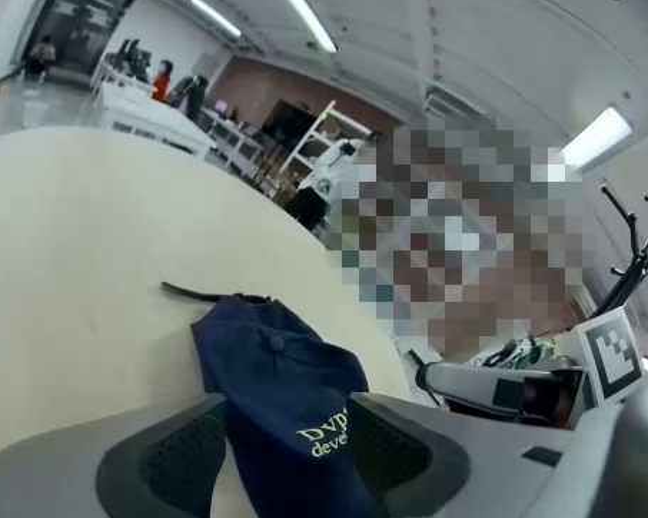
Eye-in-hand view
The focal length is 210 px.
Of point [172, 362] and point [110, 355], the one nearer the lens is point [110, 355].
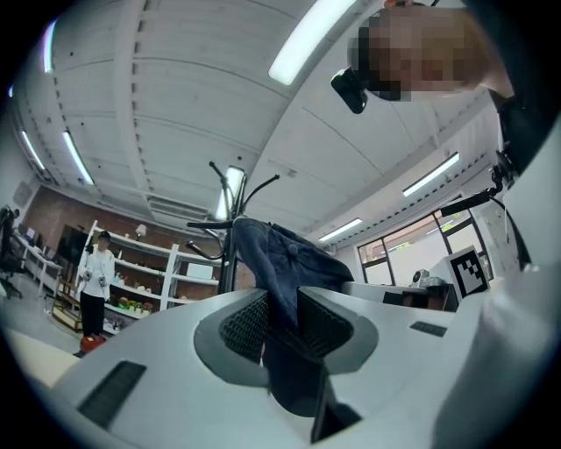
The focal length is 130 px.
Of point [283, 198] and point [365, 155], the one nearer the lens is point [365, 155].
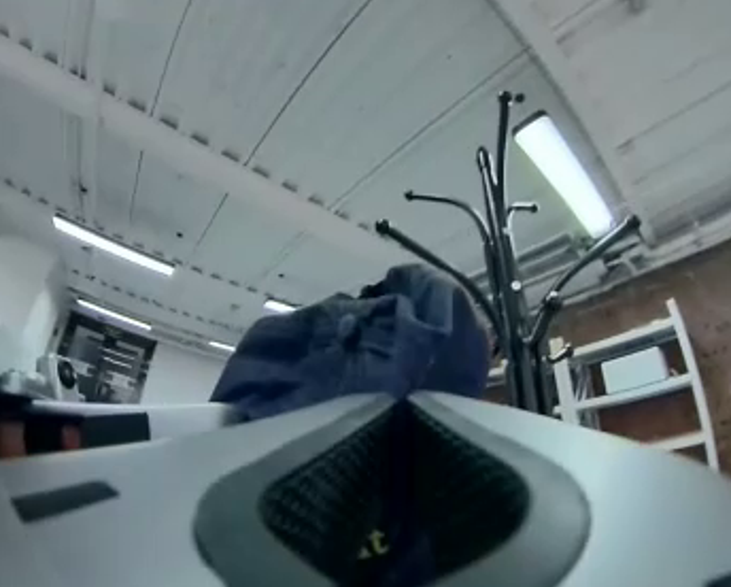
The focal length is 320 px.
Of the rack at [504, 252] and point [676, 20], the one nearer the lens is the rack at [504, 252].
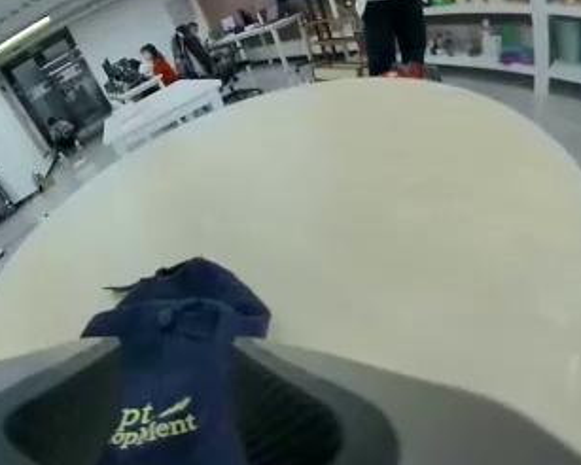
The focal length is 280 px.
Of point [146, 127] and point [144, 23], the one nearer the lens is point [146, 127].
